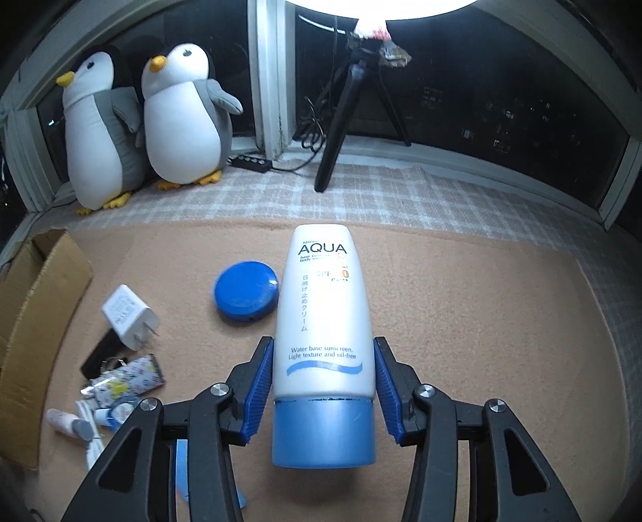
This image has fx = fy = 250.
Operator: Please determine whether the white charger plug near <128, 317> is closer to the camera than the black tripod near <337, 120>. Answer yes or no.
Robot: yes
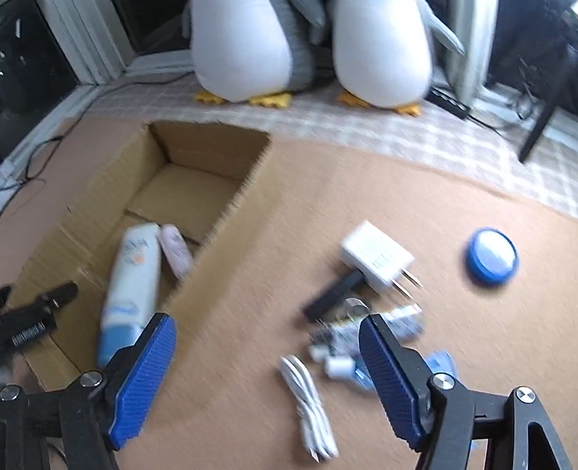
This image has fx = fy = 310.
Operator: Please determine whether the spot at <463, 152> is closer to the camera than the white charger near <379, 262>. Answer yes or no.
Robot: no
